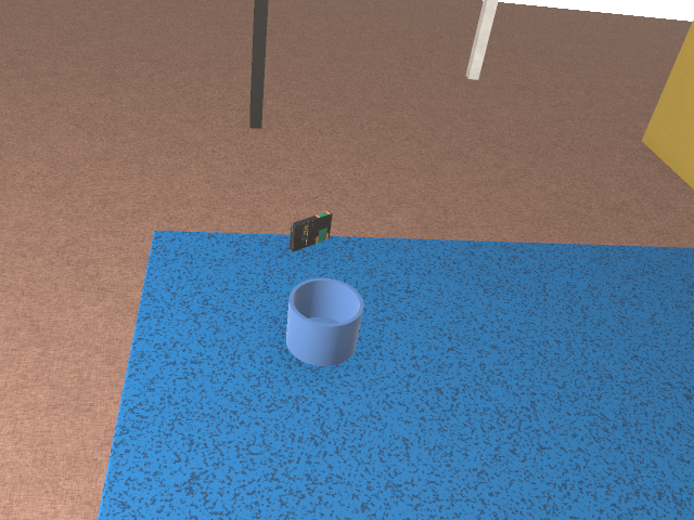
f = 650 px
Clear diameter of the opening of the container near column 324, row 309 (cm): 6.6
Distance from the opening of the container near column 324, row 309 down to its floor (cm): 5.0
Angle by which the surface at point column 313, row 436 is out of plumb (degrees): 90
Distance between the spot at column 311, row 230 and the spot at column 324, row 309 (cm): 13.7
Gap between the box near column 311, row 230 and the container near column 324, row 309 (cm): 11.9
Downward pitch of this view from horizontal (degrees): 36
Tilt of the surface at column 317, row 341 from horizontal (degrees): 89
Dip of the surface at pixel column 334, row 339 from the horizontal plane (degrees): 89
